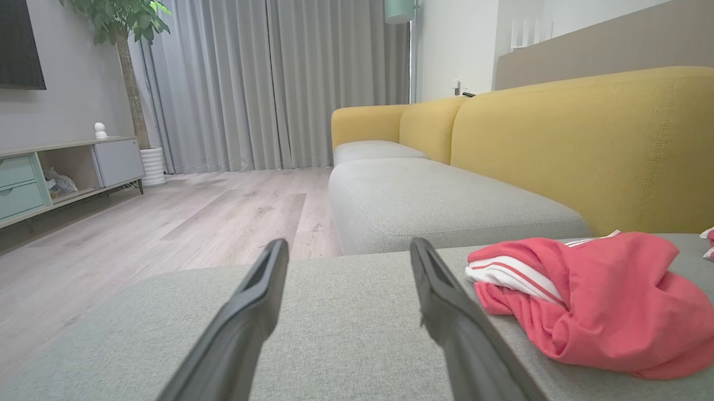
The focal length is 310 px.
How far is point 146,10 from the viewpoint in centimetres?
257.8

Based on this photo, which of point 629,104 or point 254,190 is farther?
point 254,190

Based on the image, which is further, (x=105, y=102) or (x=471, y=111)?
(x=105, y=102)

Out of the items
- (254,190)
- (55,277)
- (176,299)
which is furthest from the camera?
(254,190)

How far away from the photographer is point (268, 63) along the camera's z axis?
3.48 metres

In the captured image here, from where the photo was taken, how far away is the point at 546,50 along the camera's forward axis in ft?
4.72

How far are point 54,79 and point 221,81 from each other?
60.86 inches

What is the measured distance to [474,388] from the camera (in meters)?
0.06

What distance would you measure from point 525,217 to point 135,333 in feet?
2.56

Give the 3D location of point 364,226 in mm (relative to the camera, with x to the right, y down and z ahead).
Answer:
(19, 66, 765)

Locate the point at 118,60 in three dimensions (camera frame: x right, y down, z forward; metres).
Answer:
(-2.307, -1.363, 2.910)

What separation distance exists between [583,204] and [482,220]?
330 mm

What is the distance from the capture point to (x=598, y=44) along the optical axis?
114.9 cm

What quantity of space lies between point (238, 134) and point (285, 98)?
69.9 cm

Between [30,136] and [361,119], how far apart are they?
8.115 feet

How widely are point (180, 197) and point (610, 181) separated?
2.70m

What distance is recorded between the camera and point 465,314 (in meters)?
0.07

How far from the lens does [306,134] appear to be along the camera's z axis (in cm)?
369.4

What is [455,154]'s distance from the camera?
168.5 cm

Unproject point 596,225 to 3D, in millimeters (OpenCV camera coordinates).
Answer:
(610, 65, 782)

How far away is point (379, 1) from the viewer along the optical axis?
3.48 m

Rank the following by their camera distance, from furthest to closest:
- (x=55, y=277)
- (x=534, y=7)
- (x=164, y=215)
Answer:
(x=164, y=215) > (x=534, y=7) > (x=55, y=277)

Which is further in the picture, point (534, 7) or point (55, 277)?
point (534, 7)
